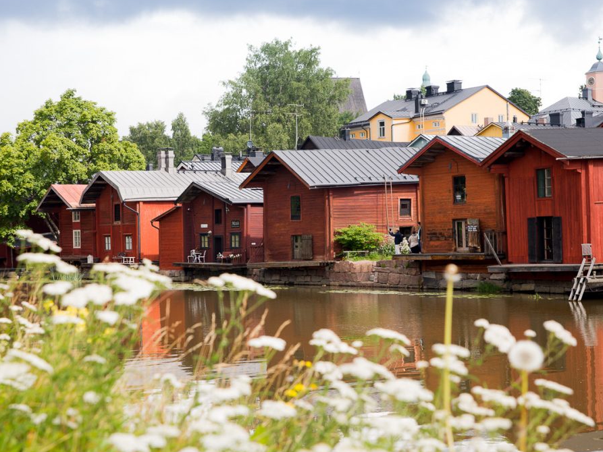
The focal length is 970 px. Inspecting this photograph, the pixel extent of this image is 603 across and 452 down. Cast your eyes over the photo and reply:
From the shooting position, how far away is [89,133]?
58454 millimetres

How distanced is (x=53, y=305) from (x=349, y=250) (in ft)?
116

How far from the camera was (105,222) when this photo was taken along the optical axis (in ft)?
188

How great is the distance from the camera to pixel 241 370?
14.0m

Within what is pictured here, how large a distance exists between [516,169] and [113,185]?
2679cm

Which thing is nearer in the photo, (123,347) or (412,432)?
(412,432)

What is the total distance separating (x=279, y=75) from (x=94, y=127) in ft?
75.7

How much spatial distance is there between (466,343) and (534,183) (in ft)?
52.6

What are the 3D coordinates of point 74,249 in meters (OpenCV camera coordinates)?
(-14.29, 1.47, 61.47)

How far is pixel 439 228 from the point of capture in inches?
1505

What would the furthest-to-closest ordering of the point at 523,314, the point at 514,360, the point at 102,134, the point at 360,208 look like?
the point at 102,134 → the point at 360,208 → the point at 523,314 → the point at 514,360

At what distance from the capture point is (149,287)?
4906 millimetres

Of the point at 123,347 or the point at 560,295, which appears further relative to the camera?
the point at 560,295

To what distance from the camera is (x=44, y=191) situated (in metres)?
57.8

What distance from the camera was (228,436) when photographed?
4171mm

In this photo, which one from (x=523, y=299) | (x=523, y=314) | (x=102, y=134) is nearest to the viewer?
(x=523, y=314)

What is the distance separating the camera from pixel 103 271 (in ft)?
19.4

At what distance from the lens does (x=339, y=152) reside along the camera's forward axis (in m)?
45.6

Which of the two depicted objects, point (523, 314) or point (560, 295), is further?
point (560, 295)

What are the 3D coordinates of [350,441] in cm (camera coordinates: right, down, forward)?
(25, 110, 498)

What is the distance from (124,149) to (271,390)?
5044 centimetres

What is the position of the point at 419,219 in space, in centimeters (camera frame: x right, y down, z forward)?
(514, -28, 4235)

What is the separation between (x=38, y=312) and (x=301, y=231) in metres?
36.4
